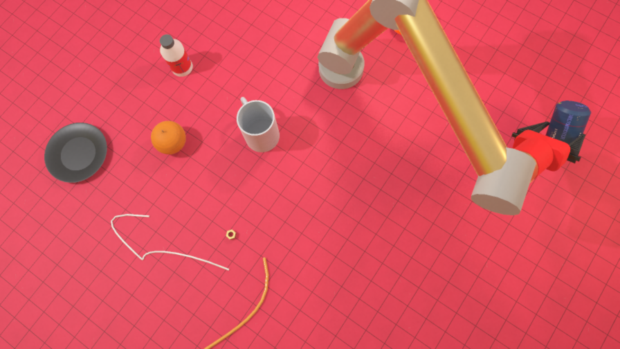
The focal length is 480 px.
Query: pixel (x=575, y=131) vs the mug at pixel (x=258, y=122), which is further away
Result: My answer is the mug at pixel (x=258, y=122).
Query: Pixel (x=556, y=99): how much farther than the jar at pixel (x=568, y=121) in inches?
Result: Pixel (x=556, y=99) sits 6.4 inches further back.
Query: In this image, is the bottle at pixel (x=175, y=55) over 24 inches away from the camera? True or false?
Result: true
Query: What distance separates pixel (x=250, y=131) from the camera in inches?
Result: Close to 45.3 inches.
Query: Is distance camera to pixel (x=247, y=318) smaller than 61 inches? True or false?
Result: true
